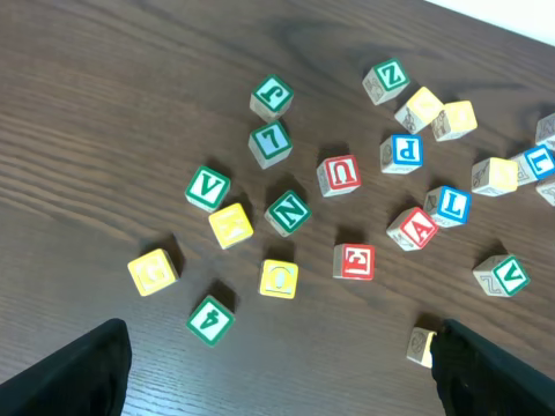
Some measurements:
> Can you tell me if the green picture cube near x=289, y=213 is right or left of the cropped cube near x=420, y=110 in this shot?
Left.
> Hey, in this wrist-cam shot, is the green picture cube near x=289, y=213 down or up from the cropped cube near x=420, y=110?
Down.
> Is the green picture cube near x=289, y=213 narrow enough for gripper fingers that max out at 2 cm? True or false?
False.
